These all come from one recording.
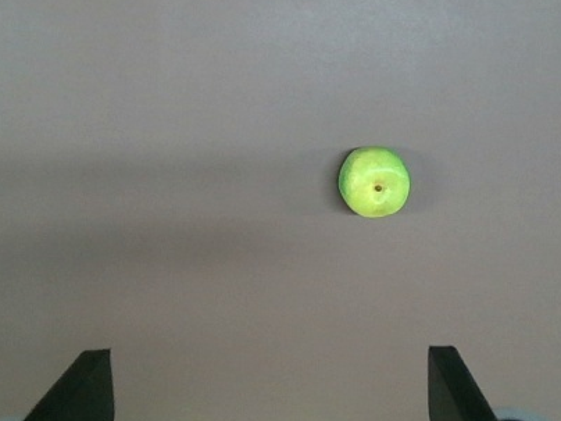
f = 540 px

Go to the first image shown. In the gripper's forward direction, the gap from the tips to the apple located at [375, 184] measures 0.430 metres.
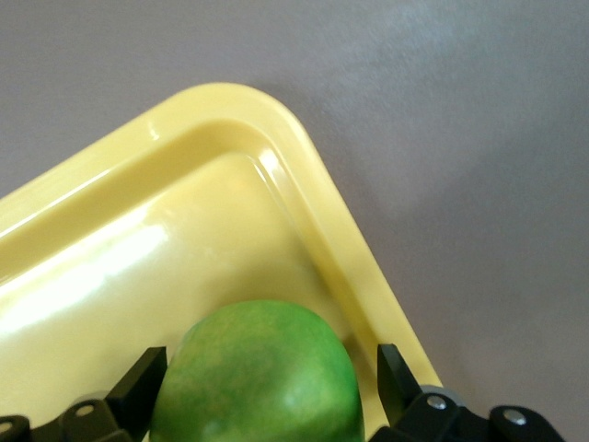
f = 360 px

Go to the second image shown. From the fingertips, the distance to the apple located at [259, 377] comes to 0.057 metres.
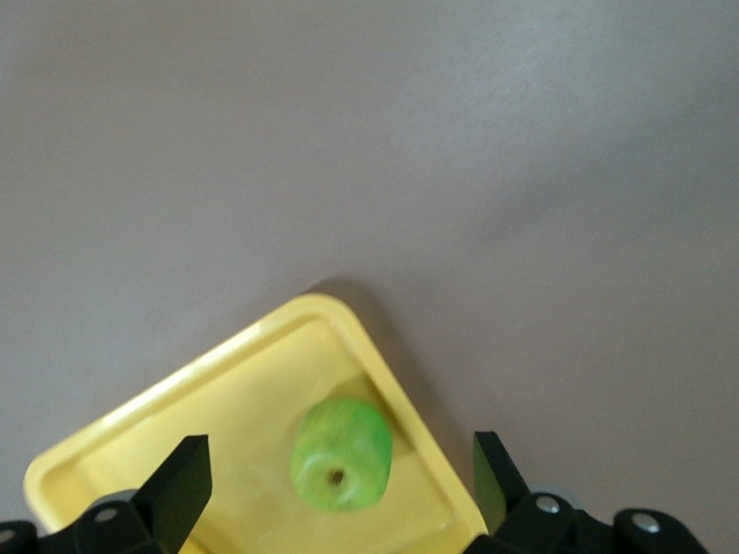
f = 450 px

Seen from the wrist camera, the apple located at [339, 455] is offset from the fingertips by 0.010 metres left.
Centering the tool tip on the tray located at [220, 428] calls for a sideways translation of 0.117 metres left.
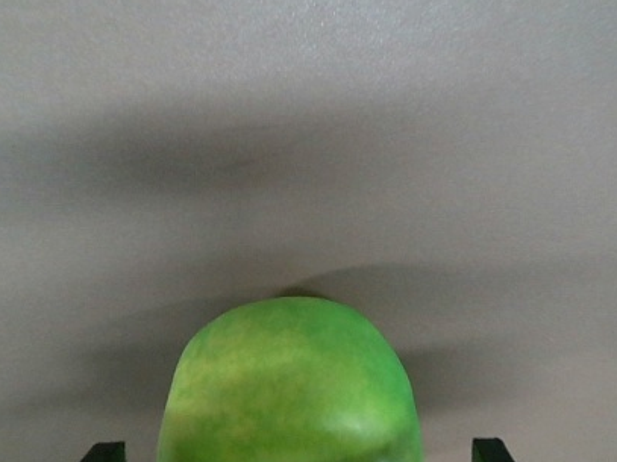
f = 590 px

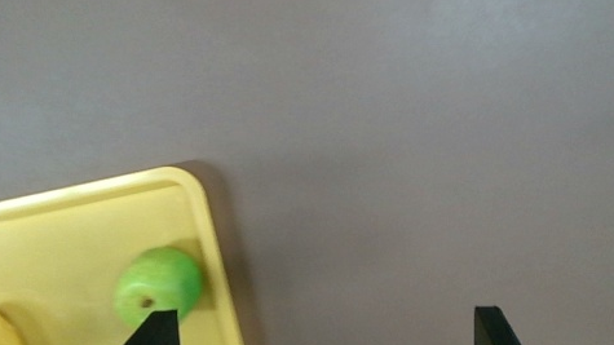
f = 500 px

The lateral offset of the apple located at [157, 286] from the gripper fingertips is 0.179 metres left.
